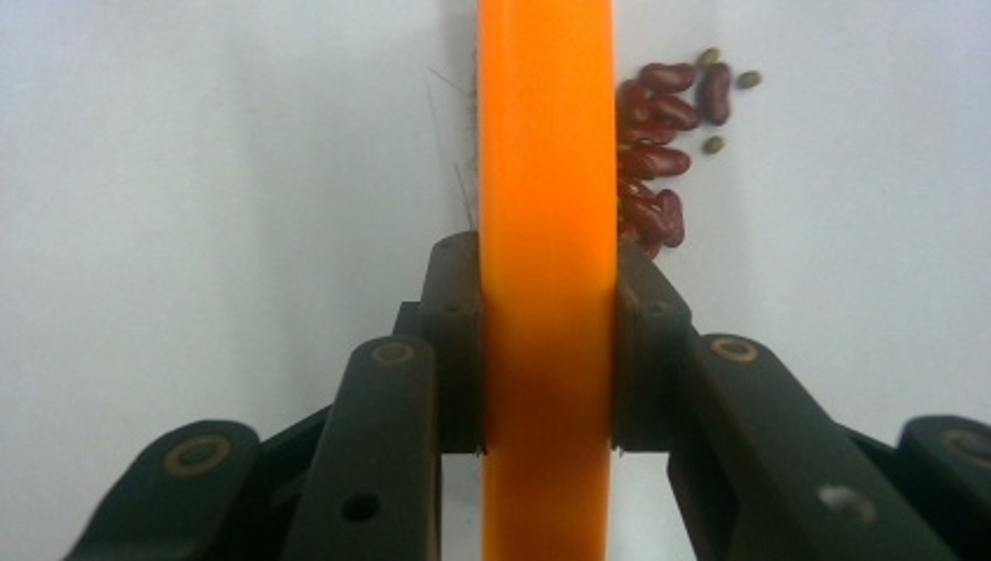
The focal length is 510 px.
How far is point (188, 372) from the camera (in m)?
0.155
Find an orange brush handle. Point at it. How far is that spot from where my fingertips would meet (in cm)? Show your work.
Where the fingertips would meet: at (534, 310), depth ≈ 11.2 cm
Orange brush handle: at (545, 38), depth ≈ 7.2 cm
Forward = object depth - fingertip depth = 7.2 - 11.2 = -4.0 cm
Right of the fingertips ≈ -0.2 cm
Down from the fingertips ≈ -4.1 cm
Straight-line distance = √(forward² + right² + down²) = √((-4.0)² + (-0.2)² + (-4.1)²) = 5.7 cm
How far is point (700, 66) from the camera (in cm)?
14.3
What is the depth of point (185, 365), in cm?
15.5
